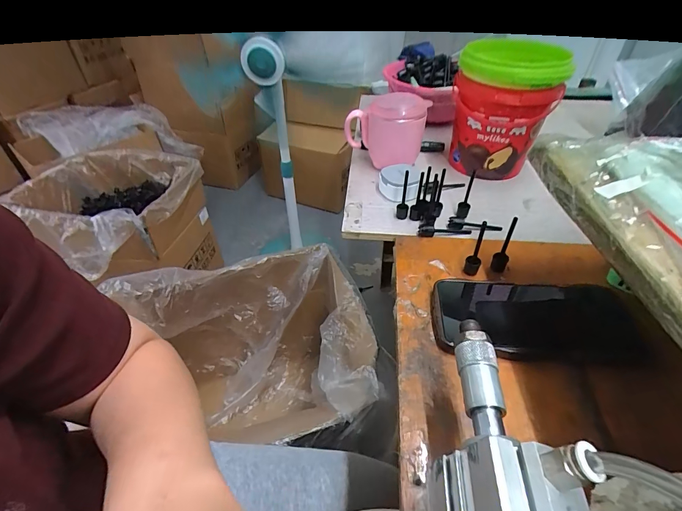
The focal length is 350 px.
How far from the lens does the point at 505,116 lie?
440 mm

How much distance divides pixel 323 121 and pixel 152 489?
5.032 feet

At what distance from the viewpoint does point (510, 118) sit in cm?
43.9

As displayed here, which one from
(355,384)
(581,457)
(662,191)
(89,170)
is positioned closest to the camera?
(581,457)

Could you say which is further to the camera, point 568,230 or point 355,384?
point 355,384

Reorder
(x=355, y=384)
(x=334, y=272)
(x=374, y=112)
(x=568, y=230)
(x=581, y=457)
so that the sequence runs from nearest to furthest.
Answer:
(x=581, y=457) < (x=568, y=230) < (x=374, y=112) < (x=355, y=384) < (x=334, y=272)

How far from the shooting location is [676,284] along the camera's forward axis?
0.561ft

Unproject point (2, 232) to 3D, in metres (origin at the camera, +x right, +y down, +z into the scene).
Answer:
(-0.184, -0.012, 0.192)

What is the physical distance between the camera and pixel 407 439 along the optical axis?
249 millimetres

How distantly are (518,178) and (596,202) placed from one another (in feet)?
0.973

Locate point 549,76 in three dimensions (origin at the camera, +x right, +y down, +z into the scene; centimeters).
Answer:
(24.4, -21.0, 41.4)

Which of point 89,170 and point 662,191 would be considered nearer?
point 662,191

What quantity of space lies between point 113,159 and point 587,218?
140.7 centimetres

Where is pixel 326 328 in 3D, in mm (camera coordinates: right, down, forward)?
(-29, 145, 703)

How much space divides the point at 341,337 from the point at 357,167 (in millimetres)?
324

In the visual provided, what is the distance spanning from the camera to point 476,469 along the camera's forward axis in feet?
0.516

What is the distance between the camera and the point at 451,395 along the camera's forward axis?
271mm

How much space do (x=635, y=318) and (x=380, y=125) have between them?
34.4 cm

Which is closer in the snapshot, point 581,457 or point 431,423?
point 581,457

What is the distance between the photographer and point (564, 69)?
41.8 centimetres

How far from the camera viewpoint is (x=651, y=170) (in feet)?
0.729

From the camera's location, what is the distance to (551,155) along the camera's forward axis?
279 millimetres

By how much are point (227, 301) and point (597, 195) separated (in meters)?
0.790
